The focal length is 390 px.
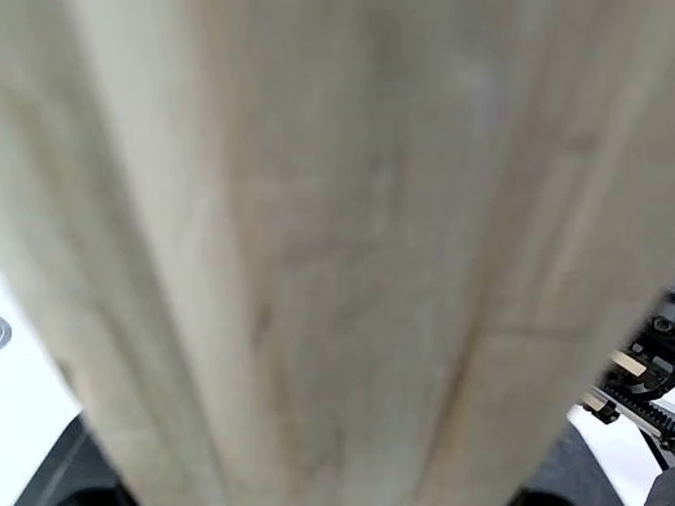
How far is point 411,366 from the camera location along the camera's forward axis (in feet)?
0.151

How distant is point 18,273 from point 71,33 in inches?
1.12

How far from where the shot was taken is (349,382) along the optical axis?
0.047 meters

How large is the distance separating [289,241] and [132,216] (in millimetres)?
17

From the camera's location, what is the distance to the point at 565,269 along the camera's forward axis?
1.75 inches

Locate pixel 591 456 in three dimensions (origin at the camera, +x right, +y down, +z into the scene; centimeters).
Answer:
(3.6, 2.9, 5.5)

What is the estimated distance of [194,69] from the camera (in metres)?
0.037

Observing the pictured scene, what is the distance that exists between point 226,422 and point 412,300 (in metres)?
0.029

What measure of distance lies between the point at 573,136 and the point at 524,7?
0.51 inches

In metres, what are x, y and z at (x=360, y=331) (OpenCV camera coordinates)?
(0.003, 0.009, 0.045)

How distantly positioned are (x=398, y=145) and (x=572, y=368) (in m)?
0.035

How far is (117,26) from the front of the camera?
3.6 cm

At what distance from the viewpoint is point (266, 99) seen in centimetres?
3.7

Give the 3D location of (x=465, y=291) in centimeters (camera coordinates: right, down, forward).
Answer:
(1.4, 0.4, 4.3)

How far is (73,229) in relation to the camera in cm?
4.3

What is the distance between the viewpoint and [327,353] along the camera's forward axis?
46 millimetres

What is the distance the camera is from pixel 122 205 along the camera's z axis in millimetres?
43
